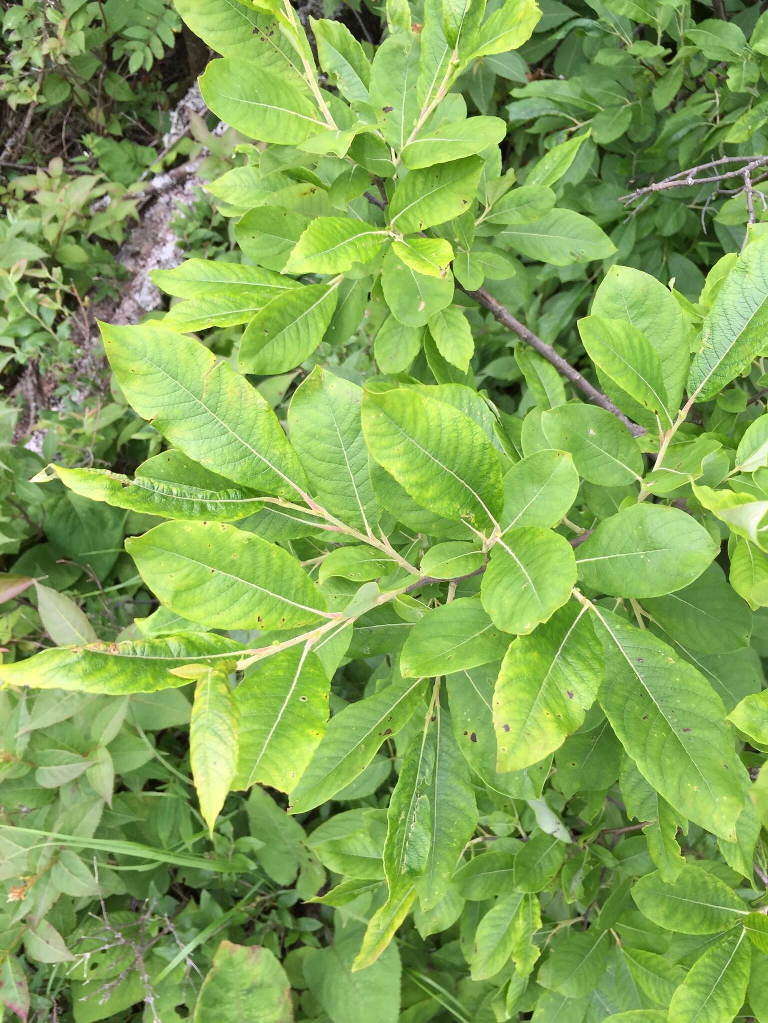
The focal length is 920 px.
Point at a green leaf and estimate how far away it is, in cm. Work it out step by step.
Location: (671, 726)
Edge pixels: (595, 609), (732, 838)
Size in pixels = √((732 - 595)² + (838 - 609)²) = 267 px
Real size ≈ 9.2 cm
Depth = focal length · real size / size in pixels = 920 · 9.2 / 267 = 31.7 cm
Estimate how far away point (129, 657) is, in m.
0.30
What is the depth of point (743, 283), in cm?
33.9
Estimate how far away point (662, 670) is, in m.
0.32
